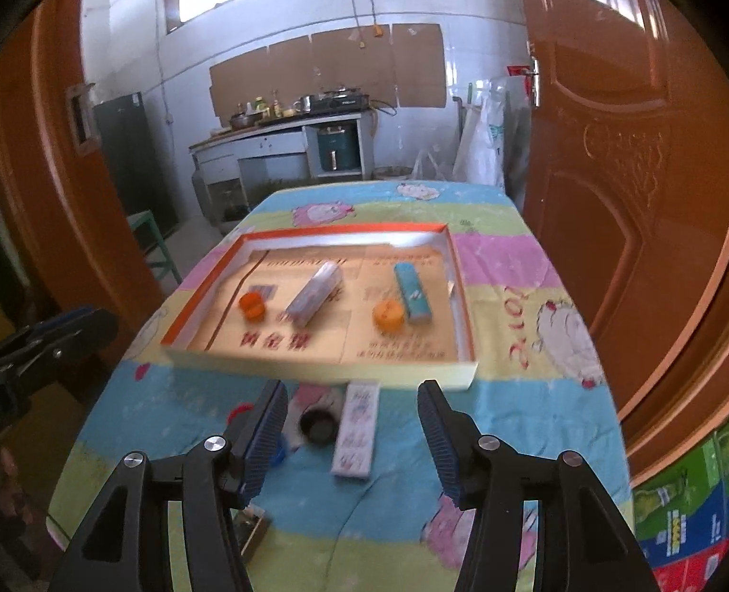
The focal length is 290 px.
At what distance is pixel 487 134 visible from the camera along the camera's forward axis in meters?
1.137

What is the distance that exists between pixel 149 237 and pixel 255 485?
9.121ft

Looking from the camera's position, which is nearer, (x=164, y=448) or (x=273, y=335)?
(x=164, y=448)

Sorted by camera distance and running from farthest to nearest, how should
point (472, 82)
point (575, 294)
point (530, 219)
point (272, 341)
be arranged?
1. point (472, 82)
2. point (530, 219)
3. point (575, 294)
4. point (272, 341)

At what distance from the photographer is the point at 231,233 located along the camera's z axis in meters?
0.506

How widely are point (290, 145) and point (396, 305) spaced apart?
161.7 centimetres

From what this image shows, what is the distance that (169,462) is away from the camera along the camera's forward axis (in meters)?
0.060

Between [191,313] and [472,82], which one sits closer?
[191,313]

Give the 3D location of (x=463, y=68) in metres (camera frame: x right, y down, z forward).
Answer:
(0.679, -1.550, 1.465)

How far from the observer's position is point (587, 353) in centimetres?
22.6

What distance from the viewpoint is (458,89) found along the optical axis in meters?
1.570

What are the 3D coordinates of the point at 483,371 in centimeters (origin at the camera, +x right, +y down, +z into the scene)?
(10.2, 6.3, 23.0)

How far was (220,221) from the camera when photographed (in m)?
2.020

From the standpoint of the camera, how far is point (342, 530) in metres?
0.143

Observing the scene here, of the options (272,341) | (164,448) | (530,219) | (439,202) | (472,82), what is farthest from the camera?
(472,82)

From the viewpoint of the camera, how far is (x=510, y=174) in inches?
54.07

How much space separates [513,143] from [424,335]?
1545 mm

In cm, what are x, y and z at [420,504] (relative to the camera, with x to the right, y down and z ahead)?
(3.8, 13.4, 15.3)

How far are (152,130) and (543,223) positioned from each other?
3140 mm

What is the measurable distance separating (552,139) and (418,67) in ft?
4.516

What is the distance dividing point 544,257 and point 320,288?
310 mm

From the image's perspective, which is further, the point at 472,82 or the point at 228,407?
the point at 472,82

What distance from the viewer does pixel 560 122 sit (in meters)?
0.581
